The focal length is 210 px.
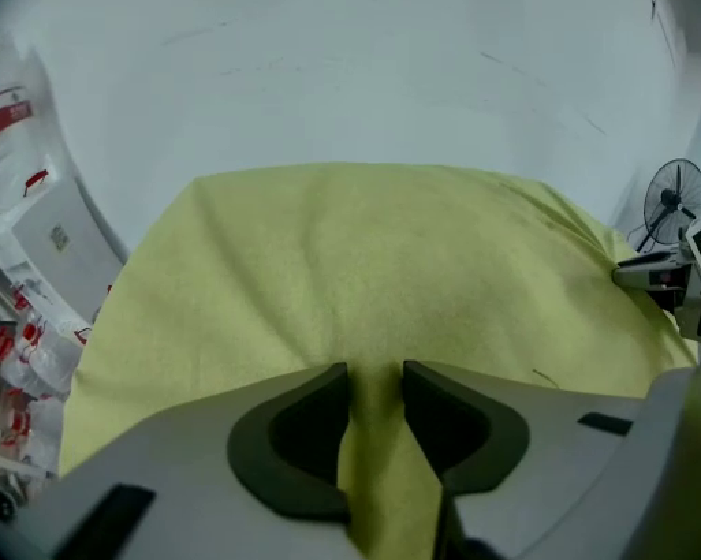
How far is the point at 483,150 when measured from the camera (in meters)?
0.509

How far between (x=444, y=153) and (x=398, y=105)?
0.666ft

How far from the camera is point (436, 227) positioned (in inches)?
8.22

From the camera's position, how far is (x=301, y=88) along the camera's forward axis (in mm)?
350

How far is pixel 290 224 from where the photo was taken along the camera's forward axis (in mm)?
204

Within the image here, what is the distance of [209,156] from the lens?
416mm

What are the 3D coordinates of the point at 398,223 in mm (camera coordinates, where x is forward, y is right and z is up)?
(210, 51, 61)

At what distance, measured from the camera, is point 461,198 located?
26.2 centimetres

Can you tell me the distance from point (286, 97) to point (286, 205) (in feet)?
1.167

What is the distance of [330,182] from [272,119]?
0.306 m

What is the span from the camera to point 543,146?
50.0cm

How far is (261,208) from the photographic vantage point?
0.223 metres

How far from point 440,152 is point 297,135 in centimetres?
40.3

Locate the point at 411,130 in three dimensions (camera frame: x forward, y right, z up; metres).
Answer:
(0.453, 0.157, 0.398)

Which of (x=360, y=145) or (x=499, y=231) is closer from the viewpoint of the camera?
(x=499, y=231)

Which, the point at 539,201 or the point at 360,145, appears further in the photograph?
the point at 360,145

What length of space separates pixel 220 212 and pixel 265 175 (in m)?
0.111

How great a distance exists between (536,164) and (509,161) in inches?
6.93

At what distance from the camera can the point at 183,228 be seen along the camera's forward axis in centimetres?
19.8

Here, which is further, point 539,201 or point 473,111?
point 473,111

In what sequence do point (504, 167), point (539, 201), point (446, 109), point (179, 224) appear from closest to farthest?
point (179, 224) < point (539, 201) < point (446, 109) < point (504, 167)

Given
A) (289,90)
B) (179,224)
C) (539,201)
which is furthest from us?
(289,90)

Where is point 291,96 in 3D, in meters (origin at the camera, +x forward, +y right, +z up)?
(0.360, -0.142, 0.409)
